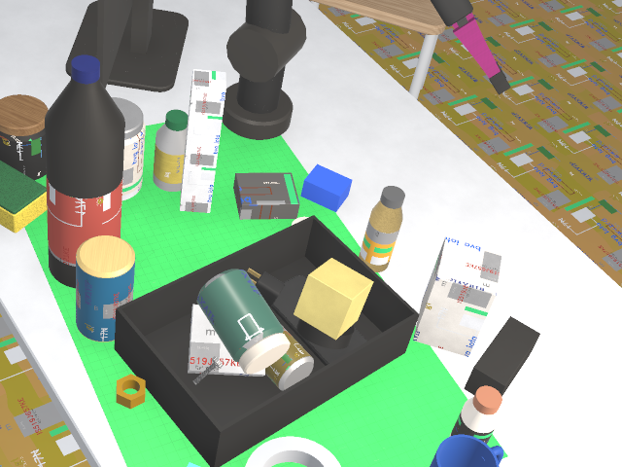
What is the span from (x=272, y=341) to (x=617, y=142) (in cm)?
231.2

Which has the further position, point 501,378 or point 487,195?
point 487,195

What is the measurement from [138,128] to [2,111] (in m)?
0.183

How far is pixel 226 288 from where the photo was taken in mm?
1103

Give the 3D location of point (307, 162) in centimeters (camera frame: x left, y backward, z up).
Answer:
(0.5, -148.0, 10.5)

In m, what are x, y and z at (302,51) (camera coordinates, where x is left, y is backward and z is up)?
(0.014, -1.687, 0.311)

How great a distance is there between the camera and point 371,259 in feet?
4.342

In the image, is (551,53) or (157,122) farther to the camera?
(551,53)

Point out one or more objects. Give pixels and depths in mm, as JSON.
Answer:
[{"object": "plug", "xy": [267, 286], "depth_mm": 1182}, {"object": "box", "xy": [202, 140], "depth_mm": 1275}]

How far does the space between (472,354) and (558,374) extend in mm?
112

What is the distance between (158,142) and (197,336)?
0.321 meters

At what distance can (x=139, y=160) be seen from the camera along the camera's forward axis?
132.3 cm

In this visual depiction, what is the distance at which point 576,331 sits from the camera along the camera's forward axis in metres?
1.325

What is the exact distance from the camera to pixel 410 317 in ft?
3.904

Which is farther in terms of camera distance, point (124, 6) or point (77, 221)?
point (124, 6)

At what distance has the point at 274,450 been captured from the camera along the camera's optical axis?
1086mm

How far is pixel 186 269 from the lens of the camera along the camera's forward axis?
1.287 metres

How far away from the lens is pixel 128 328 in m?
1.118
